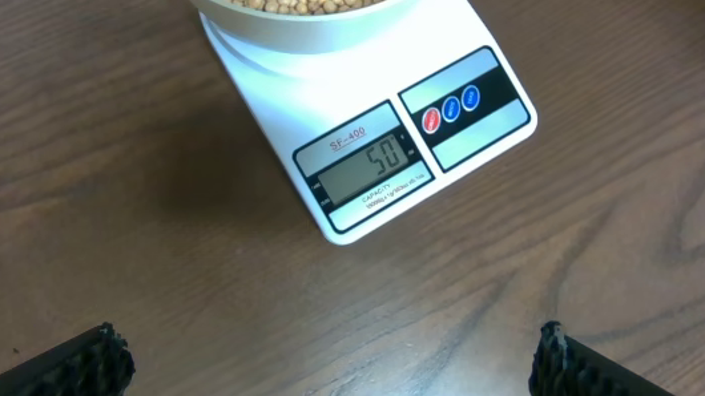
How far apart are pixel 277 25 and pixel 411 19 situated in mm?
117

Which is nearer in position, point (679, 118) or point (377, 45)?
point (377, 45)

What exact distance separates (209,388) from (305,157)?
0.466 feet

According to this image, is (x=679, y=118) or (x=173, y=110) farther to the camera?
(x=679, y=118)

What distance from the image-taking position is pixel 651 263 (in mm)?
274

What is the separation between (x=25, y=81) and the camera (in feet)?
0.863

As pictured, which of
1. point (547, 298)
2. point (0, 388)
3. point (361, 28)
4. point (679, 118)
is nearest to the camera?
point (0, 388)

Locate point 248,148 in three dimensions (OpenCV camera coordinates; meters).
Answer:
(-0.065, -0.031, 0.267)

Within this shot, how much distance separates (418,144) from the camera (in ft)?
0.850

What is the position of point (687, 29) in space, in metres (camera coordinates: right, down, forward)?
(0.233, -0.118, 0.311)

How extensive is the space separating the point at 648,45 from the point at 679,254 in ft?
0.472

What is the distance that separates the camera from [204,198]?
0.258 metres

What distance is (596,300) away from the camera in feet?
0.875

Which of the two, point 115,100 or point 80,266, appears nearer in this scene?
point 80,266

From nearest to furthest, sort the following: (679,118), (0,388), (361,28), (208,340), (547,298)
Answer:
(0,388)
(361,28)
(208,340)
(547,298)
(679,118)

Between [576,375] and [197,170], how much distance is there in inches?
9.08

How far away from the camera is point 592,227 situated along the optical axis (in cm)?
27.6

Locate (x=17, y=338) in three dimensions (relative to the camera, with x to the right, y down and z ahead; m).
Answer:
(-0.191, 0.080, 0.234)

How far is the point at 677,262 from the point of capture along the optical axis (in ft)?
0.905

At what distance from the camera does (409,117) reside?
260 mm

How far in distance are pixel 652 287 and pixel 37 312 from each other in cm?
36.8

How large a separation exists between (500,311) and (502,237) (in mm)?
45

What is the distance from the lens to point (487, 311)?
0.853ft
